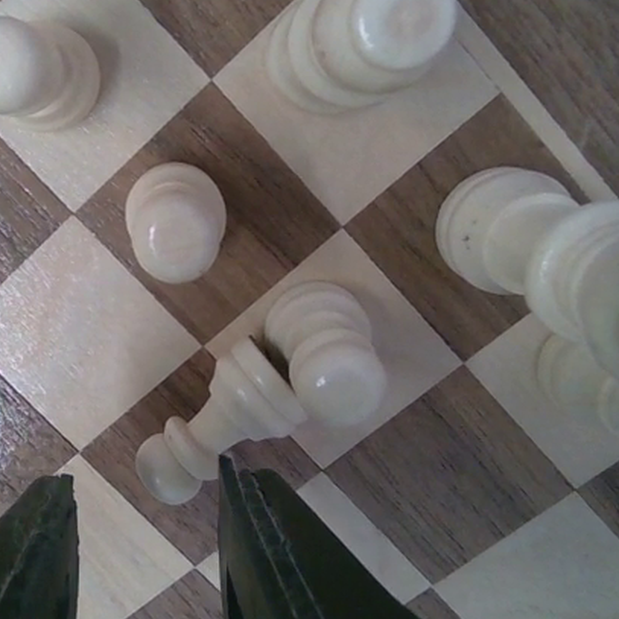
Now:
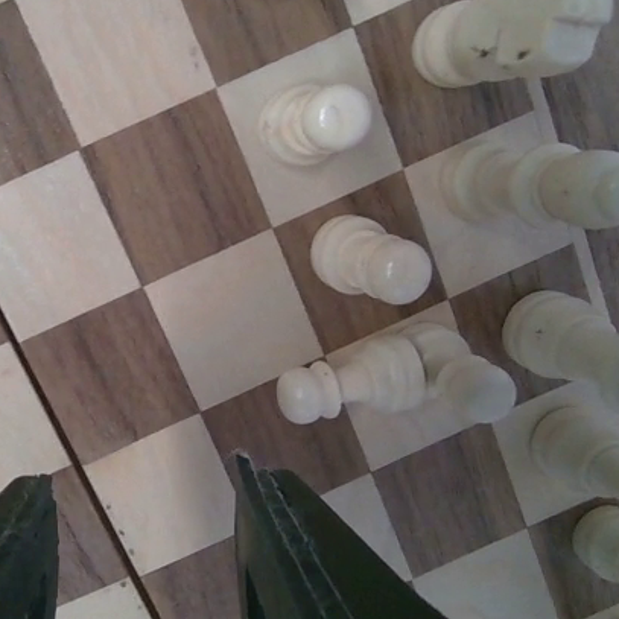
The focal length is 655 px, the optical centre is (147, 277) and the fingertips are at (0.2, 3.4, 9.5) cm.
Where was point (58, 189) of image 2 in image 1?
out of view
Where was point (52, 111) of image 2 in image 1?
out of view
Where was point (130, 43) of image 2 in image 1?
out of view
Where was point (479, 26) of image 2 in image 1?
out of view
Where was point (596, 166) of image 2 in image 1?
[343, 0]
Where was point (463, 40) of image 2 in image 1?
out of view
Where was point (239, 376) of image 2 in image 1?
[107, 399]
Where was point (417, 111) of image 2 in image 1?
out of view
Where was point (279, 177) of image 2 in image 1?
[52, 148]
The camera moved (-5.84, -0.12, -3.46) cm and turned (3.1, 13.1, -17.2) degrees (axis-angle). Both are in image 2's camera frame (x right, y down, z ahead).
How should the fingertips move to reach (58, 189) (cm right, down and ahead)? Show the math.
Match in image 1: out of view, so can't triangulate
Depth by eye ≈ 13.1 cm
Right of the camera = (x − centre x) × depth / focal length = (58 − 147) × 13.1 / 655 = -1.8 cm
Down from the camera = (y − centre y) × depth / focal length = (189 − 277) × 13.1 / 655 = -1.8 cm
Offset = (right, down, depth) − fingertips = (-1.8, -1.8, 13.1) − (0.2, 3.4, 9.5) = (-2.0, -5.2, 3.6) cm
Would the fingertips close on that exact spot? no
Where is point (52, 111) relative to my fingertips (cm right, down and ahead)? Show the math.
Match in image 1: out of view, so can't triangulate
Depth by eye ≈ 12.8 cm
Right of the camera = (x − centre x) × depth / focal length = (52 − 147) × 12.8 / 655 = -1.9 cm
Down from the camera = (y − centre y) × depth / focal length = (111 − 277) × 12.8 / 655 = -3.2 cm
Offset = (right, down, depth) − fingertips = (-1.9, -3.2, 12.8) − (0.2, 3.4, 9.5) = (-2.1, -6.6, 3.3) cm
Would the fingertips close on that exact spot? no
